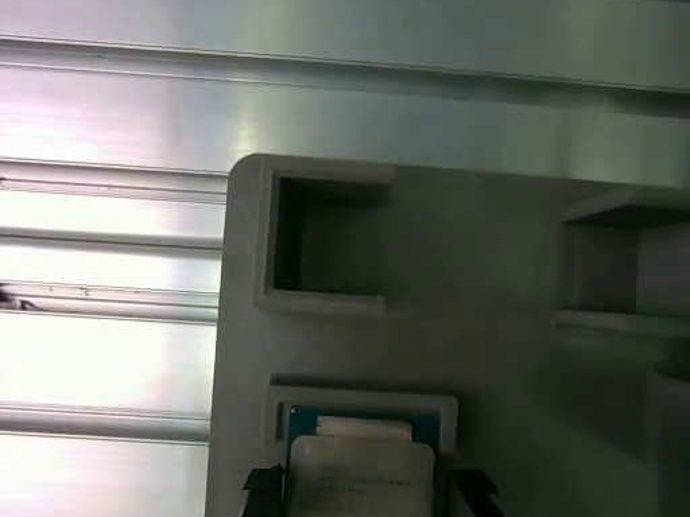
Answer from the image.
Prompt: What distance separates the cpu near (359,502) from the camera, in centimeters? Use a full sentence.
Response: From where the picture was taken, the cpu near (359,502) is about 15.2 cm away.

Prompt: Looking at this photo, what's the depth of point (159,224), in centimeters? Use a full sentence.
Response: The estimated depth of point (159,224) from the camera is 17.3 cm.

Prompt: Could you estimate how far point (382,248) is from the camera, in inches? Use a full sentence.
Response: Seen from the camera, point (382,248) lies at a depth of 6.7 in.

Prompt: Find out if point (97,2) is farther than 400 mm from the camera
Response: no

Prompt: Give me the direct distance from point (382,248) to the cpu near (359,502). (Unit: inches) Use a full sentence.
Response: As the crow flies, point (382,248) to the cpu near (359,502) is 3.0 in.

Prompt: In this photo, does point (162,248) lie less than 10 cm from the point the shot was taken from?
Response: no

